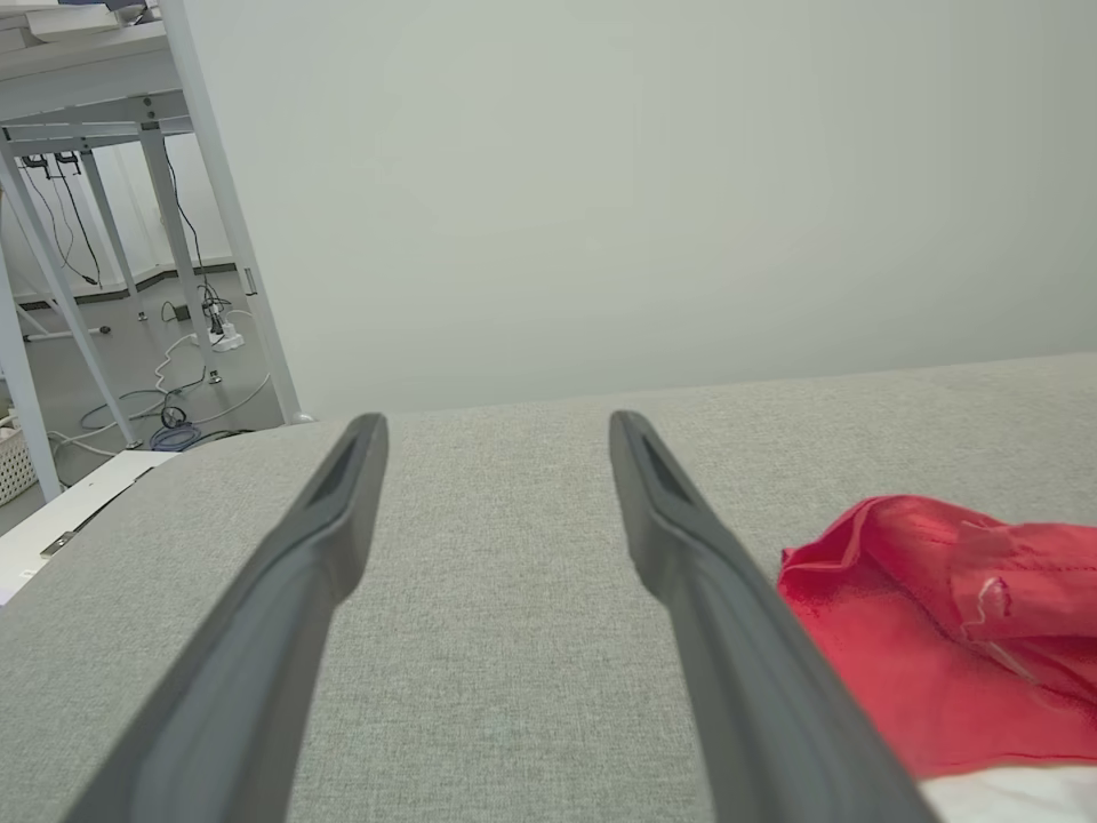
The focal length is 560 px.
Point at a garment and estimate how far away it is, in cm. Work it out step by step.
Position in the image: (1010, 636)
Edge pixels: (993, 519), (993, 764)
Size in pixels = 764 - 519 = 245 px
Real size ≈ 8.4 cm
Distance = focal length · real size / size in pixels = 560 · 8.4 / 245 = 19.2 cm
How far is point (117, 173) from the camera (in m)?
2.531
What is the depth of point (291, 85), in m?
0.612
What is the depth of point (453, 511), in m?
0.358
